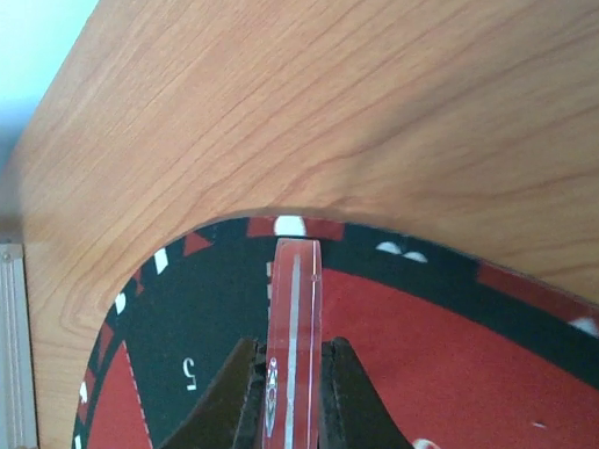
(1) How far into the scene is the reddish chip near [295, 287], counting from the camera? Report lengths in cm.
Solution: 9.3 cm.
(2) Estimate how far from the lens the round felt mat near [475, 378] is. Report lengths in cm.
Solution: 10.3 cm.
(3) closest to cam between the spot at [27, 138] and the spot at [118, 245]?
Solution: The spot at [118, 245].
